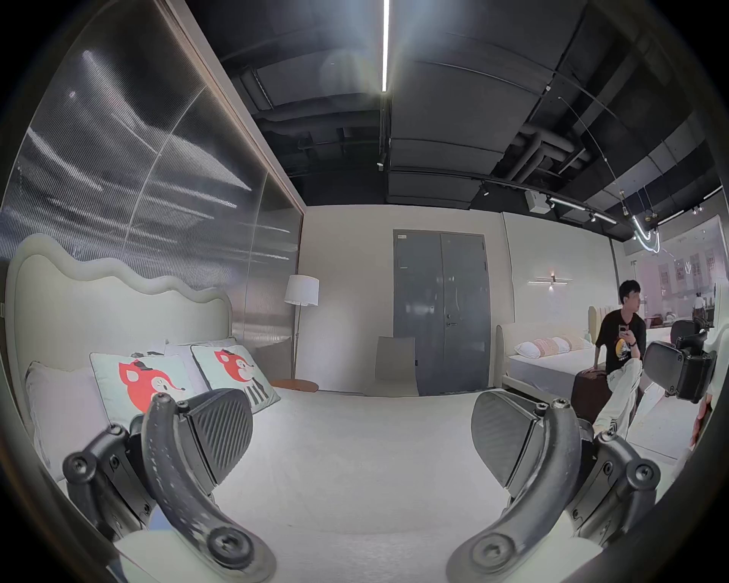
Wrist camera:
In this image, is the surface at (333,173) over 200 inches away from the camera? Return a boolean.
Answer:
False
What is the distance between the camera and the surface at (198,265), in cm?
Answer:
Maybe 112.8 centimeters.
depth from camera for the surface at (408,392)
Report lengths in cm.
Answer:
The surface at (408,392) sits about 155.5 centimeters away.
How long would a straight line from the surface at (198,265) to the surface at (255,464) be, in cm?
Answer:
Just about 122.0 centimeters.
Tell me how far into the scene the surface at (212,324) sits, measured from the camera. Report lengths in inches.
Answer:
It's about 46.1 inches away.
